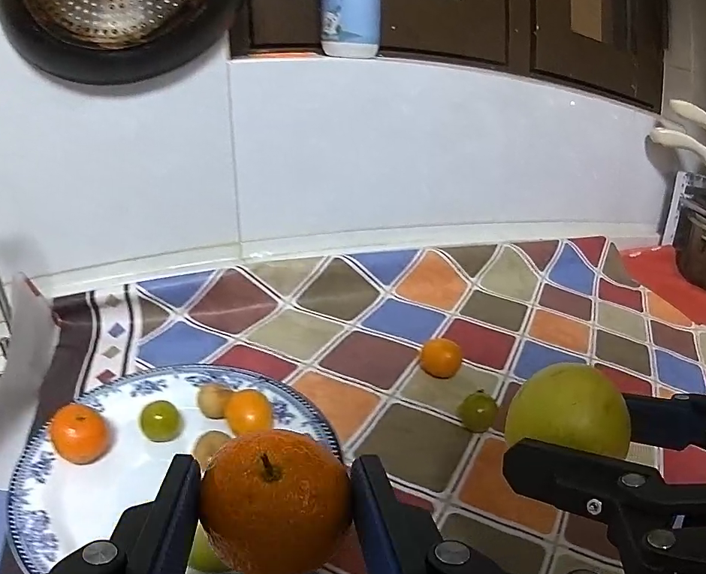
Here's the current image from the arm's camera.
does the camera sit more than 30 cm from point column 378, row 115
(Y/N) Y
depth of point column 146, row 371 33.9 cm
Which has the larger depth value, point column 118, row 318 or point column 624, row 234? point column 624, row 234
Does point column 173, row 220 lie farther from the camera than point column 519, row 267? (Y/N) N
